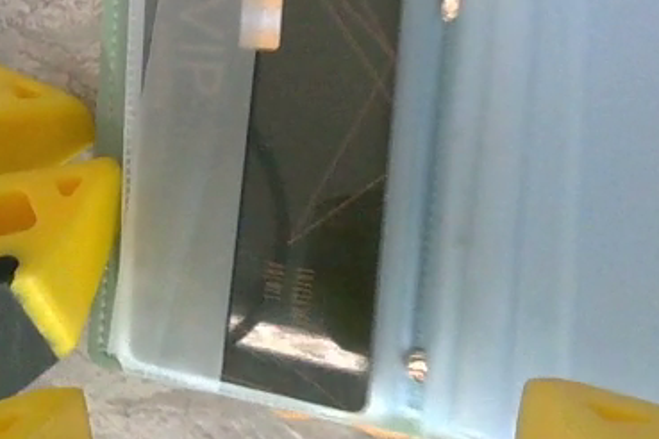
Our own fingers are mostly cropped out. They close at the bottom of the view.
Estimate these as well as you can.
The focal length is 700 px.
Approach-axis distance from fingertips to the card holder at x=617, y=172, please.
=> 4.1 centimeters.
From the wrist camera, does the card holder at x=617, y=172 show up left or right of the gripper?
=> Right.
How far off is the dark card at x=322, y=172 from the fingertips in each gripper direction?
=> Right 0.4 centimeters, then up 1.1 centimeters, then forward 5.1 centimeters.
